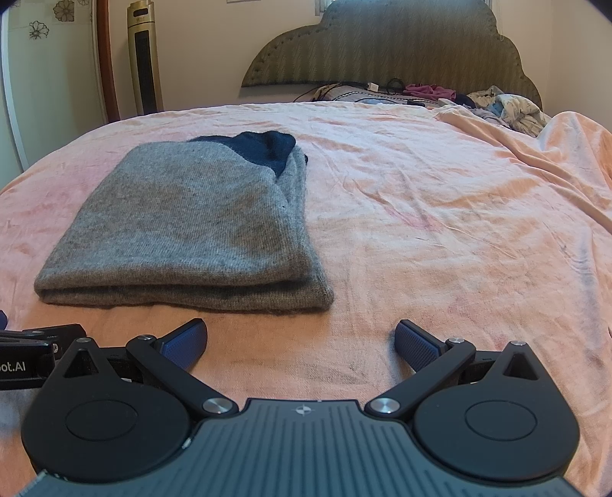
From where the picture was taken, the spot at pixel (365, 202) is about 10 inches away.
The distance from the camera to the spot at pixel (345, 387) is 5 inches.
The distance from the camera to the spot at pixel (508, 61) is 45 inches.
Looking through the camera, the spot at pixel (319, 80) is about 49 inches away.
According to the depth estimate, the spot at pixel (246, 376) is 5 inches from the camera.
